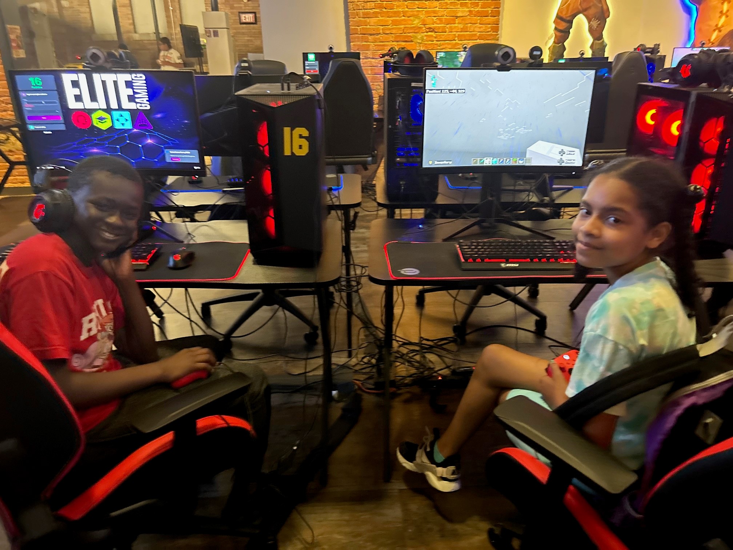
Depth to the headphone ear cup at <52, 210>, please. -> The headphone ear cup at <52, 210> sits about 129.5 cm away.
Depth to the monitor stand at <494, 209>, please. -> The monitor stand at <494, 209> sits about 210.5 cm away.
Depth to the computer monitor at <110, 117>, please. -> The computer monitor at <110, 117> sits about 200.6 cm away.
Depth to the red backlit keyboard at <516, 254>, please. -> The red backlit keyboard at <516, 254> sits about 179.3 cm away.
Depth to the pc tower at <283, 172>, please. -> The pc tower at <283, 172> sits about 166.2 cm away.
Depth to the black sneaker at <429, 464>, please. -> The black sneaker at <429, 464> sits about 183.4 cm away.
